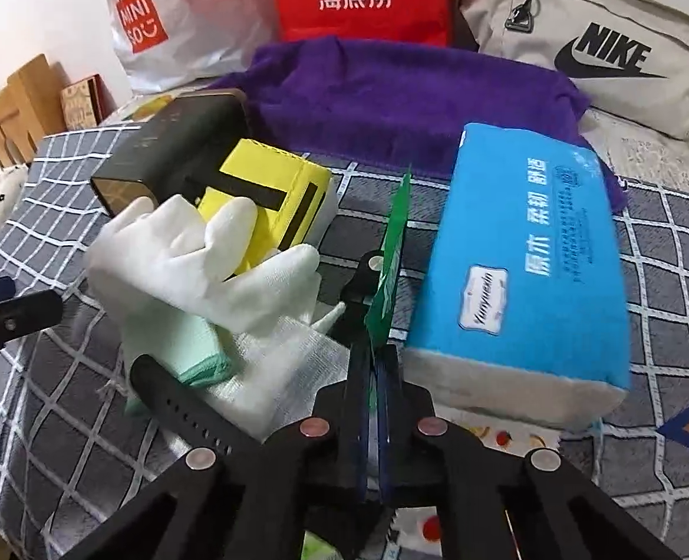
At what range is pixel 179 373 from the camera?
0.149 metres

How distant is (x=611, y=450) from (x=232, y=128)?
0.316 m

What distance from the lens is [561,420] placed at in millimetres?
126

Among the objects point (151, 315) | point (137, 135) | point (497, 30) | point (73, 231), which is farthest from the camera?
point (497, 30)

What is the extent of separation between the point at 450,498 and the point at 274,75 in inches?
16.88

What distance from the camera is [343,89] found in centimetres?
34.1

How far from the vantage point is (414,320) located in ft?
0.411

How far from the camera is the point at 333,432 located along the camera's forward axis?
0.080 meters

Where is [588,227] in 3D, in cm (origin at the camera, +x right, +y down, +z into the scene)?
(10.7, -2.2, 13.3)

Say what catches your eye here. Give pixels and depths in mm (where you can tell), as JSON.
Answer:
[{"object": "blue tissue pack", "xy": [527, 262], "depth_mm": 127}, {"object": "white gloves", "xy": [200, 262], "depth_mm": 138}, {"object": "green packet", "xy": [392, 253]}]

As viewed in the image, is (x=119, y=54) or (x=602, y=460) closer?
(x=602, y=460)

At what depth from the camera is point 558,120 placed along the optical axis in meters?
0.242

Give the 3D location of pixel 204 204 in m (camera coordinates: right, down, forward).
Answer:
(-0.082, -0.043, 0.197)

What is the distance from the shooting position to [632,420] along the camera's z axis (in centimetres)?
12.7

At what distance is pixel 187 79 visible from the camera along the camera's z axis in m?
0.426

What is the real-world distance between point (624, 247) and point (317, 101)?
11.82 inches

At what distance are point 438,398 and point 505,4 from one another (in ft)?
1.394

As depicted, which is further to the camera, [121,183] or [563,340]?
[121,183]
